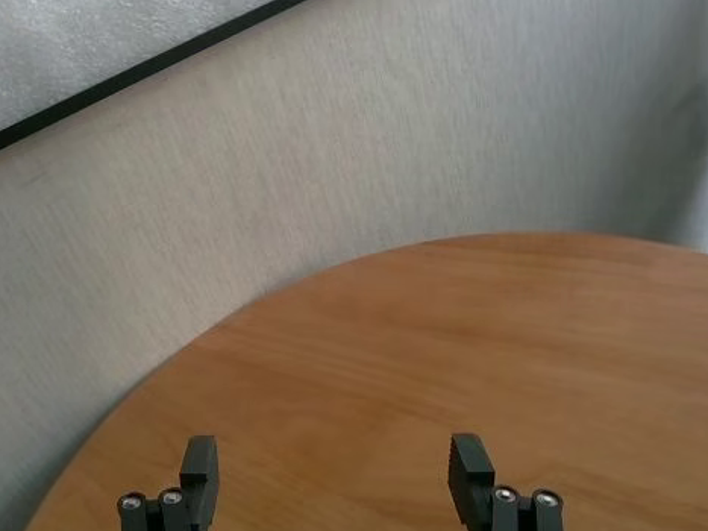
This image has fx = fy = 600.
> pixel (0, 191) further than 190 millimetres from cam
yep
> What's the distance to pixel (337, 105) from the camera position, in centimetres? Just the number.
60.7
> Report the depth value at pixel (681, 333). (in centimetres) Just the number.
41.6
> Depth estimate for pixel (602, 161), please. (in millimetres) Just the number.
956
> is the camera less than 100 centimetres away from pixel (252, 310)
yep
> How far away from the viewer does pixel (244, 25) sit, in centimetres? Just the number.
49.0
